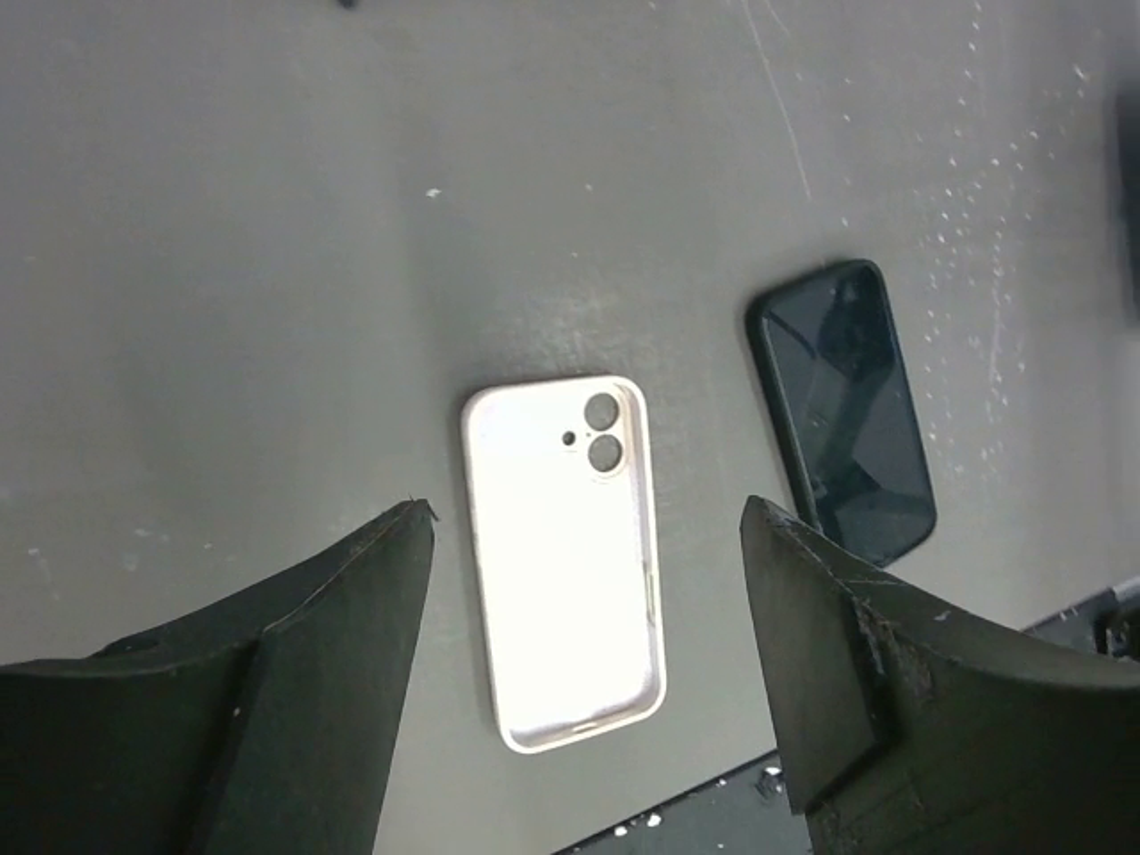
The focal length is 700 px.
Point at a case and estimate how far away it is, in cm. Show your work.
Position in the image: (561, 553)
Opposite edges: (550, 379), (580, 739)
Apparent span = √((580 - 550)² + (739 - 379)²) = 361 px
Actual span ≈ 15.7 cm
Depth = focal length · actual span / apparent span = 700 · 15.7 / 361 = 30.4 cm
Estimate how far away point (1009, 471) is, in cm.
39.3
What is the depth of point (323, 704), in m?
0.091
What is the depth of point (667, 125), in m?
0.292
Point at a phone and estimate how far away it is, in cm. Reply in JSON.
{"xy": [841, 410], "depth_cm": 32.8}
